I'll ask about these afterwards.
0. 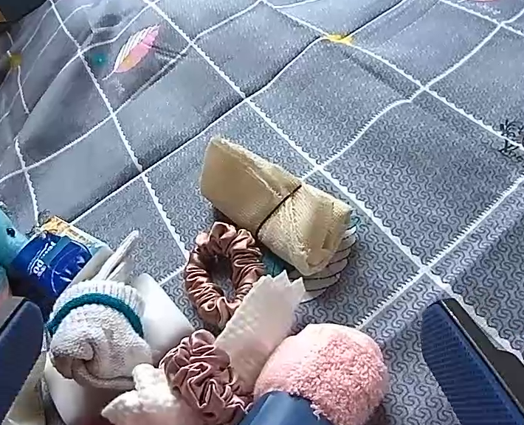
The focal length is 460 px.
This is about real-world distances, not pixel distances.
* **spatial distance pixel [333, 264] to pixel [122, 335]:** 123 millimeters.
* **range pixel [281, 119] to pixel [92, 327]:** 218 millimeters.
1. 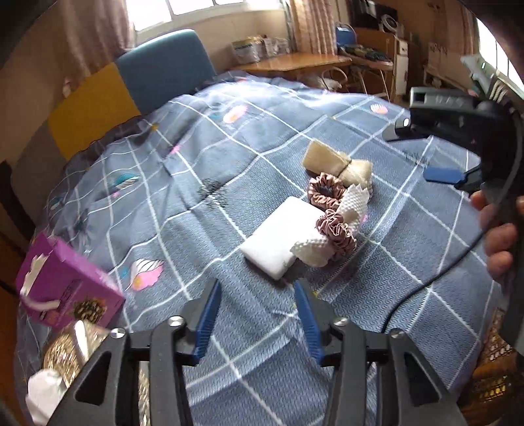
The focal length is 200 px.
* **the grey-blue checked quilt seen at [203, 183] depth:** 325 millimeters.
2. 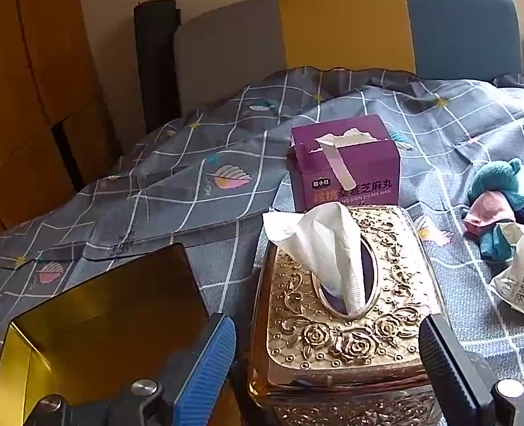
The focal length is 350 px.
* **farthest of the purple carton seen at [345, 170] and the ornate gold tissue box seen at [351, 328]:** The purple carton.
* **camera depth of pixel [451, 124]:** 633 millimeters.
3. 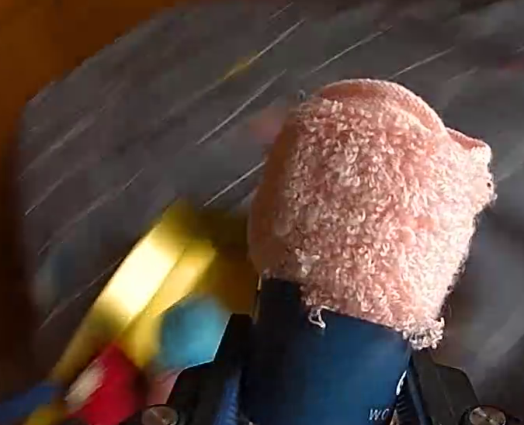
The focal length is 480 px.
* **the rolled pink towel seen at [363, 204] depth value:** 97 millimeters.
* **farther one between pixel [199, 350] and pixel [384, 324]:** Pixel [199, 350].
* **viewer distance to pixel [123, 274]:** 407 millimeters.
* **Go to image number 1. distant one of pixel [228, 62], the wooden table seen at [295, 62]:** Pixel [228, 62].
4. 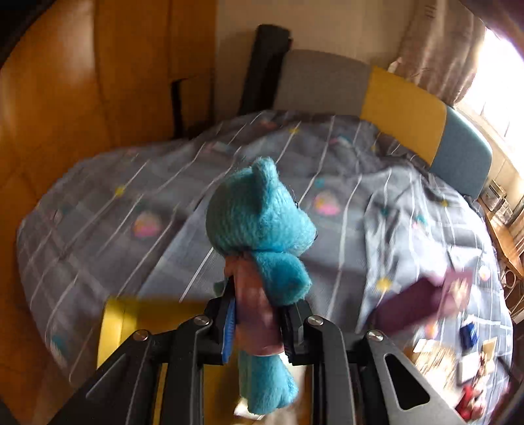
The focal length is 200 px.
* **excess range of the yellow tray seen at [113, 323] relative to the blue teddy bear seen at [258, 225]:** 85 millimeters.
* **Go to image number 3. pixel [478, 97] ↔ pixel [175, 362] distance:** 385 millimeters.
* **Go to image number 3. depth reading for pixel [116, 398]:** 344 millimeters.
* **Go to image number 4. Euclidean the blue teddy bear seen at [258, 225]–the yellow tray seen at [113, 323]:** 256 millimeters.
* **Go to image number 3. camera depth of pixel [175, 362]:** 330 millimeters.
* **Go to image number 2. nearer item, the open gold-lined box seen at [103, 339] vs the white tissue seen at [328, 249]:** The white tissue.
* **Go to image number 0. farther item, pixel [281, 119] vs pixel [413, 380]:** Pixel [281, 119].
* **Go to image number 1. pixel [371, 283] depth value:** 186 millimeters.
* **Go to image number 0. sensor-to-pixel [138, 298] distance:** 244 millimeters.
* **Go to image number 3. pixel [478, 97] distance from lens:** 449 millimeters.
